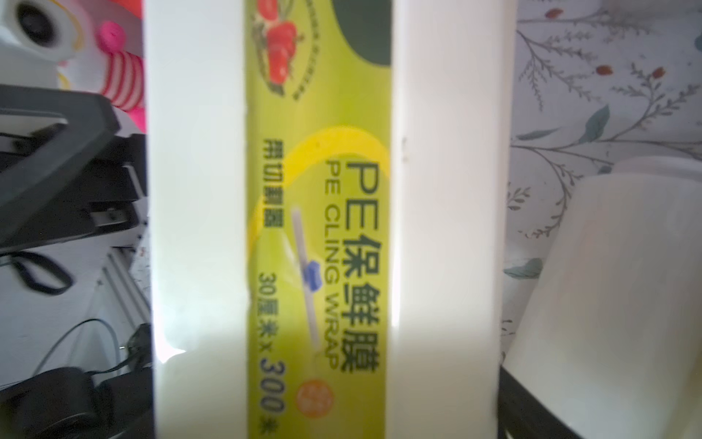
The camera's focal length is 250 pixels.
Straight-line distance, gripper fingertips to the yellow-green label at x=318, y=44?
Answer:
~95 millimetres.
